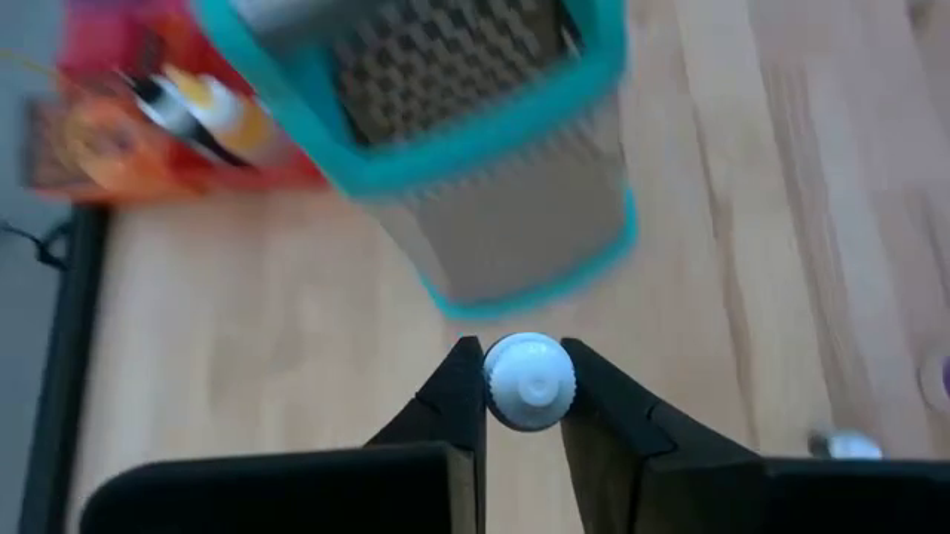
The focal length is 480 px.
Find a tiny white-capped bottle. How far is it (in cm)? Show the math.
Location: (529, 381)
Endpoints: (524, 332), (537, 430)
Size in the image = √((537 - 524)² + (430 - 332)²) = 99 px
Actual size ≈ 1.8 cm
Depth = focal length × actual size / size in the image = 480 × 1.8 / 99 = 8.7 cm
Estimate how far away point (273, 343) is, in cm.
36.0
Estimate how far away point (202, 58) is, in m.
0.39
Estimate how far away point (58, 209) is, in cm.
42.2
